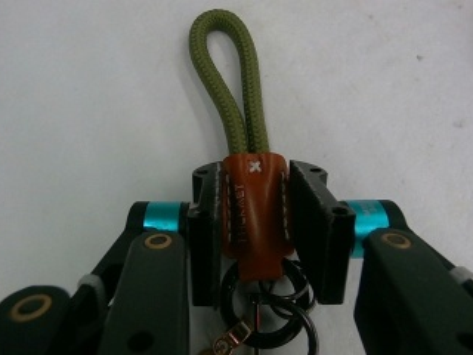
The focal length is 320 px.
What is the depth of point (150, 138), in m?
0.118
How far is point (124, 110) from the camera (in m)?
0.121
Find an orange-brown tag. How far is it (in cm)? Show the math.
Location: (254, 198)
Edges: (253, 155), (259, 280)
Span in pixels = √((259 - 253)² + (280 - 155)²) = 125 px
Actual span ≈ 3.5 cm
Depth = focal length × actual span / span in pixels = 320 × 3.5 / 125 = 9.0 cm
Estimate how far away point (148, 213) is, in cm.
8.0
